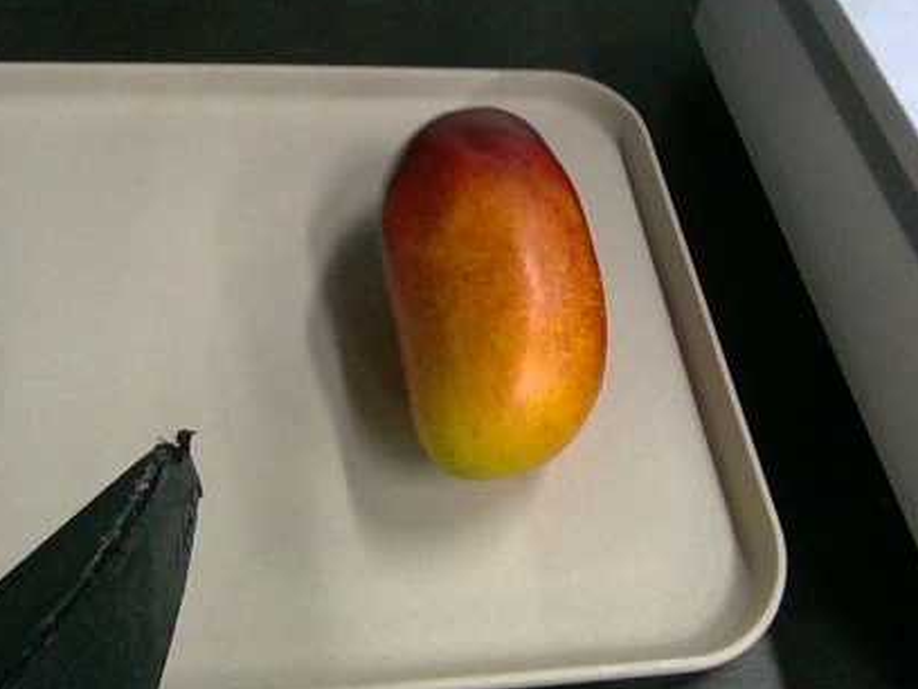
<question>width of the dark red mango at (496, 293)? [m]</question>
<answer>Around 0.06m.</answer>
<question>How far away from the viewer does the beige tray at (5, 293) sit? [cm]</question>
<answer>Around 28cm.</answer>
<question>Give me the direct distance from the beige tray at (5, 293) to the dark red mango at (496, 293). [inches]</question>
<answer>Around 6in.</answer>
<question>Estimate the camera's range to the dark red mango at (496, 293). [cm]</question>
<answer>Around 22cm.</answer>
